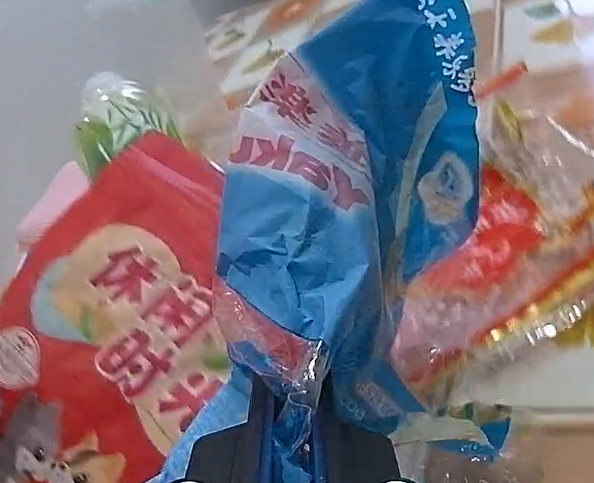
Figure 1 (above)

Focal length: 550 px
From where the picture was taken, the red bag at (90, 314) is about 8.0 in away.
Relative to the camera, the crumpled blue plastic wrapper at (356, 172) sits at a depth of 4.5 in.
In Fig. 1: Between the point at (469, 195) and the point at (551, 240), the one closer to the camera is the point at (469, 195).
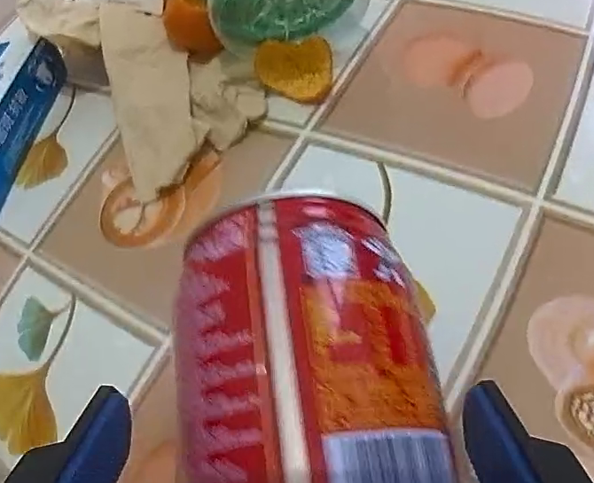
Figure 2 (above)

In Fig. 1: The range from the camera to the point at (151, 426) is 7.4 in.
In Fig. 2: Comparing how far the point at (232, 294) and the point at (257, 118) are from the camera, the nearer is the point at (232, 294).
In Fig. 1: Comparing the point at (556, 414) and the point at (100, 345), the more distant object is the point at (100, 345).
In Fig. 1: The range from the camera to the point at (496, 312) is 7.9 in.
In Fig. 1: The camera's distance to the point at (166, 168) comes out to 9.4 in.
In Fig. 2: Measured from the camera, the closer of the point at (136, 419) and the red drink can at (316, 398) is the red drink can at (316, 398).
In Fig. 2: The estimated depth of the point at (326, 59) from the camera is 8.9 in.
